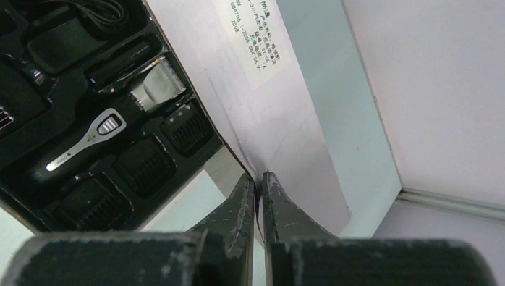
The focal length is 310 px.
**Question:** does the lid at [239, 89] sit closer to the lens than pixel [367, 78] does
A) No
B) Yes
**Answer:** B

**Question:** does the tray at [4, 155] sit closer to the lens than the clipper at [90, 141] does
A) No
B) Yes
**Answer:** B

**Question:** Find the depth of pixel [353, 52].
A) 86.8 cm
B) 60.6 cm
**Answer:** B

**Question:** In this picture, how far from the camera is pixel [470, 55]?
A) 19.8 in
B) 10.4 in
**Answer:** A

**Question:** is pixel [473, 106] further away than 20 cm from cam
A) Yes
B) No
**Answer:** A

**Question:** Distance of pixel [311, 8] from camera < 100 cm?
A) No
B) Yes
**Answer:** B

